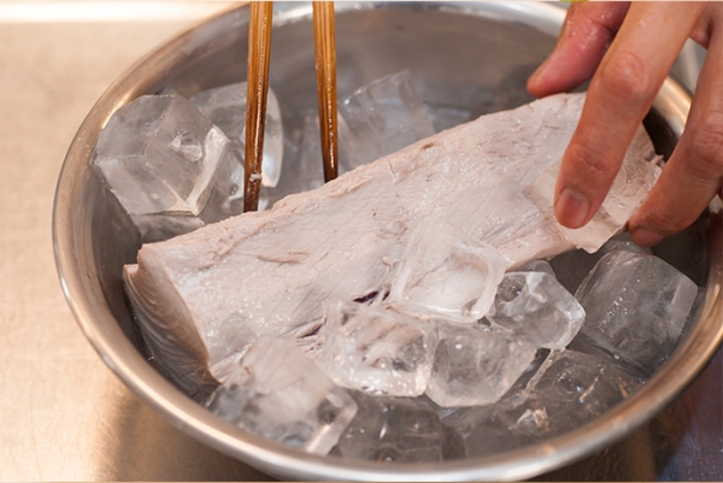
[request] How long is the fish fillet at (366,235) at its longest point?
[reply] 18.0 cm.
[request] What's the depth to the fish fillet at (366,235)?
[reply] 33.0 cm.
